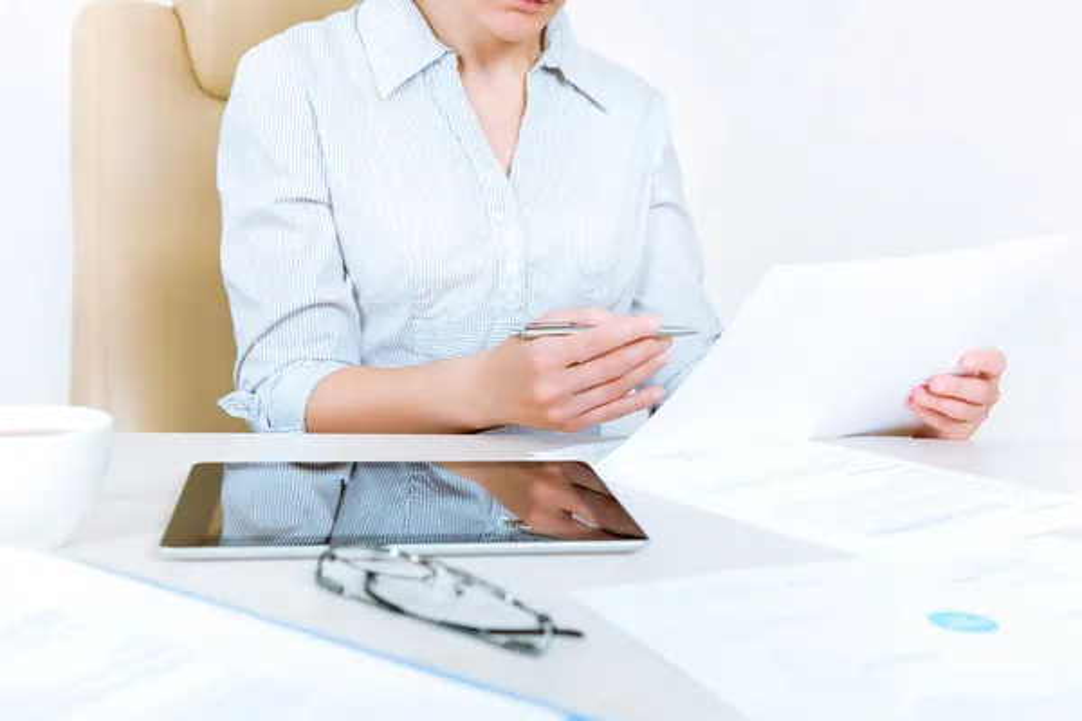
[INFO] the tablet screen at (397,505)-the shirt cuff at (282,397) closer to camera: tablet screen
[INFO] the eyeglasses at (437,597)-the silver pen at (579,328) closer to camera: eyeglasses
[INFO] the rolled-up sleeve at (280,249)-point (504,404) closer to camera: point (504,404)
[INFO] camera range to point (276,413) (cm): 143.7
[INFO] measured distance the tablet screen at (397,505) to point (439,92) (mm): 667
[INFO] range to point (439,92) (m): 1.603
